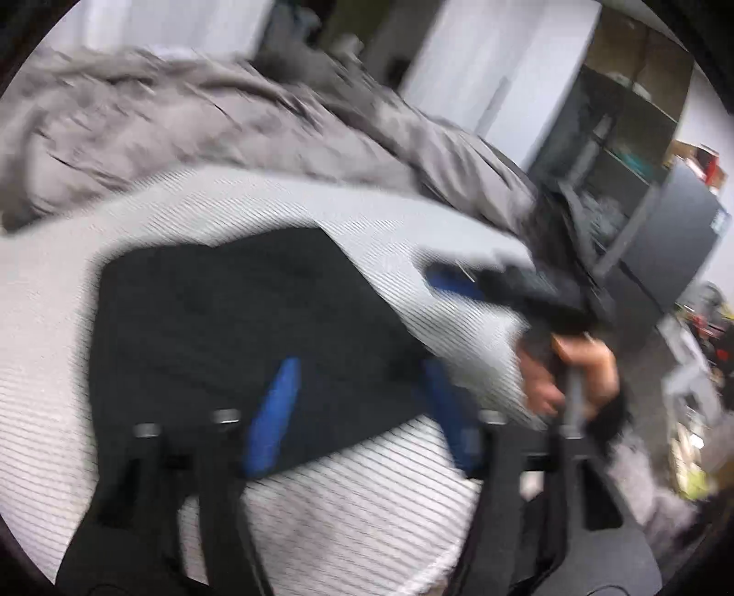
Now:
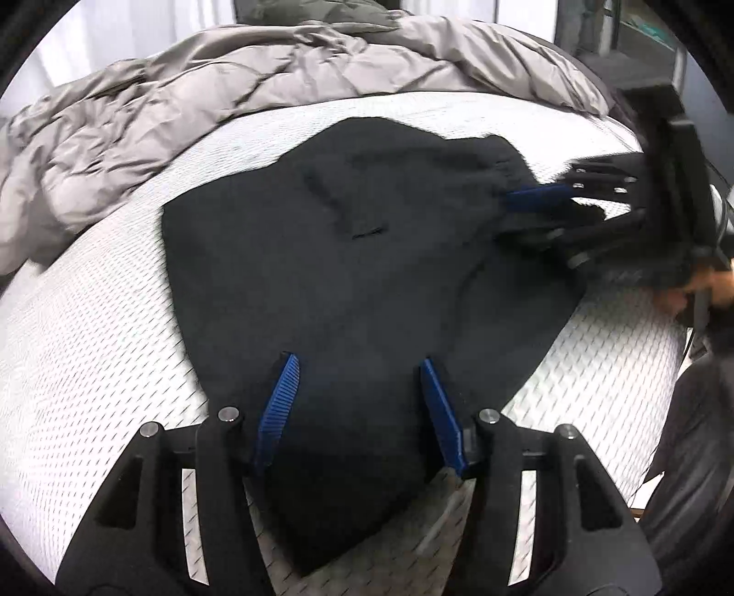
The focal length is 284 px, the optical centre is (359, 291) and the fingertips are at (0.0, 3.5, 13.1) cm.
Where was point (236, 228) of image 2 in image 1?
[162, 301]
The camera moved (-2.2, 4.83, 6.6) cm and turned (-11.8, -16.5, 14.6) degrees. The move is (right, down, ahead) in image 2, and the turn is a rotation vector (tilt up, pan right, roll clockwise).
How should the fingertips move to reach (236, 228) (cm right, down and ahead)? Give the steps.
Same point in image 1: (162, 301)
Lens distortion: too large to triangulate
Depth by eye ~ 19.4 cm
Right of the camera ~ -9.2 cm
Down from the camera ~ -4.7 cm
Offset = (right, down, depth) - fingertips = (-9.2, -4.7, 19.4) - (0.0, 3.5, 13.1) = (-9.2, -8.2, 6.3) cm
Between the fingers? no
